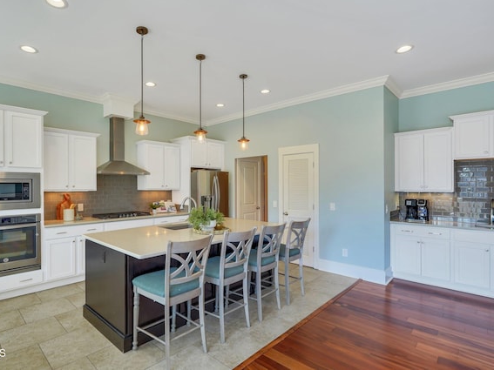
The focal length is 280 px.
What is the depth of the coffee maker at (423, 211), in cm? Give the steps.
Edges: (422, 199), (423, 221)
Real size: about 34.8 cm
Size in the image = sqrt((423 - 422)^2 + (221 - 199)^2) = 22 px
Depth = focal length * real size / size in the image = 280 * 34.8 / 22 = 442.9 cm
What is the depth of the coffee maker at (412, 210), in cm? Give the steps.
Edges: (411, 198), (411, 220)
Real size: about 34.4 cm
Size in the image = 220 - 198 = 22 px
Depth = focal length * real size / size in the image = 280 * 34.4 / 22 = 437.8 cm
